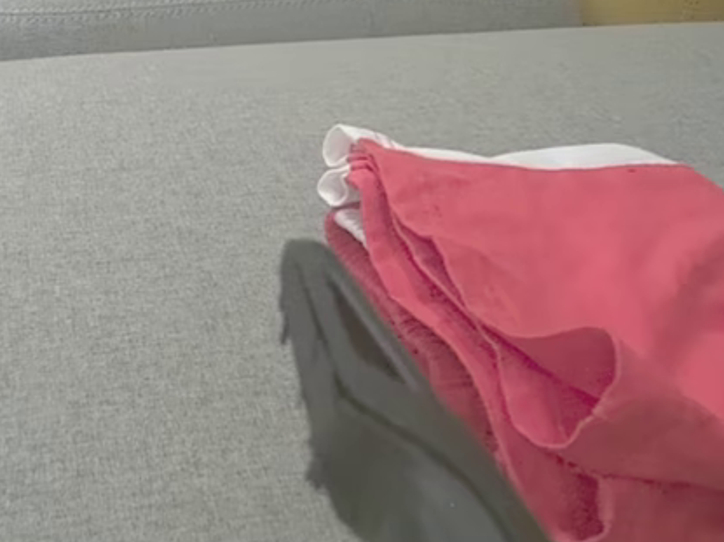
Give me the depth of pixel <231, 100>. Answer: 425 mm
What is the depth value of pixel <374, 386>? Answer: 86 mm
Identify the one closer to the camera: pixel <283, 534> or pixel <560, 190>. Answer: pixel <283, 534>
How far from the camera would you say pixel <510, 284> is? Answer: 260 mm
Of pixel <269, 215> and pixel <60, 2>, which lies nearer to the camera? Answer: pixel <269, 215>
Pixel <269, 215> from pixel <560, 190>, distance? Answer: 105 mm
